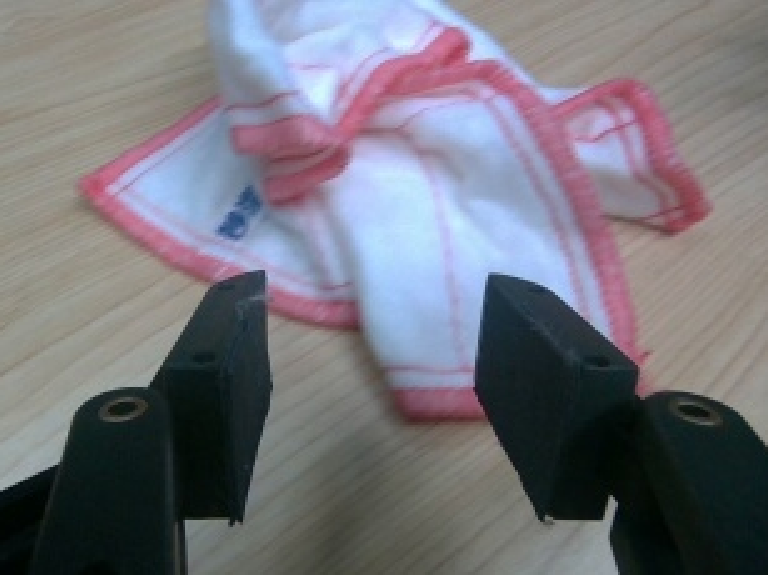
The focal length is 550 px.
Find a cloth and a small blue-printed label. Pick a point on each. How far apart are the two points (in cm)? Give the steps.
Cloth: at (381, 171), depth: about 15.6 cm
Small blue-printed label: at (246, 208), depth: about 16.9 cm
Gap in the image plane: about 4.1 cm
Depth gap = 16.9 - 15.6 = 1.3 cm
Total distance = sqrt(gap in the image plane^2 + depth gap^2) = sqrt(4.1^2 + 1.3^2) = 4.3 cm
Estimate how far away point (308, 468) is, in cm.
13.1
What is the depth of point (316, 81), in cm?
15.3
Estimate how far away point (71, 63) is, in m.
0.22
